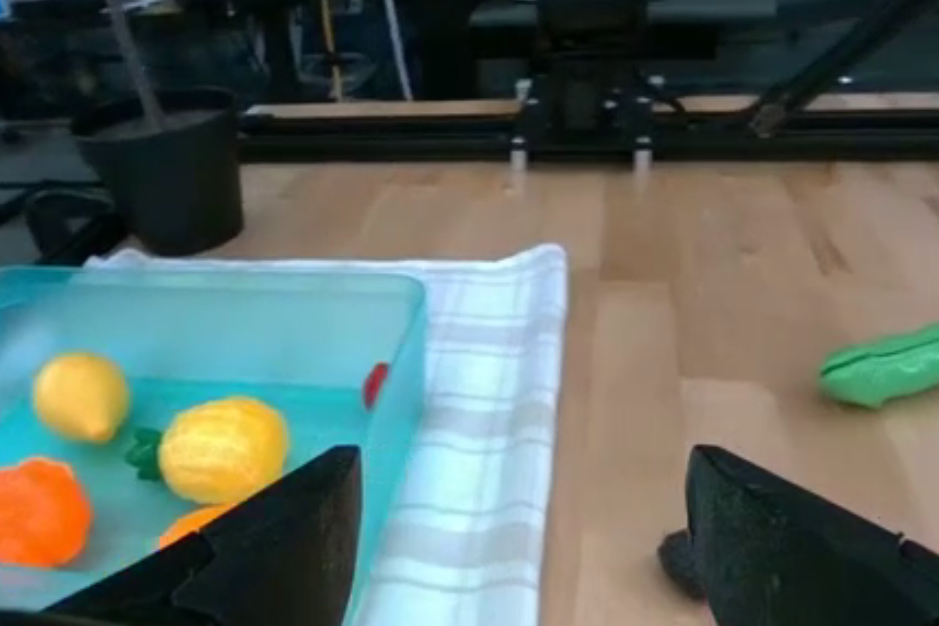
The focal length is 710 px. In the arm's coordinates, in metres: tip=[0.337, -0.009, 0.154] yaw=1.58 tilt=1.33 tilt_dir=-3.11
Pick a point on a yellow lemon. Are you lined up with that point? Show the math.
Yellow lemon: at (222, 454)
Spot straight below the gripper: below the image
Gap right in the image ≈ -0.119 m
Gap up in the image ≈ 0.143 m
Image right, in the arm's axes = (cos(yaw), sin(yaw)) = (cos(1.58), sin(1.58)) = (-0.009, 1.000)
Image up, in the arm's axes = (-sin(yaw), cos(yaw)) = (-1.000, -0.009)
Move = gap right · image right + gap up · image up = -0.119 · (-0.009, 1.000) + 0.143 · (-1.000, -0.009) = (-0.142, -0.120) m
Target = tip + move = (0.337, -0.009) + (-0.142, -0.120) = (0.195, -0.129) m
Distance to move = √((-0.142)² + (-0.120)²) = 0.186 m
Lined up (within 0.02 m)? 0.186 ≥ 0.02, so no
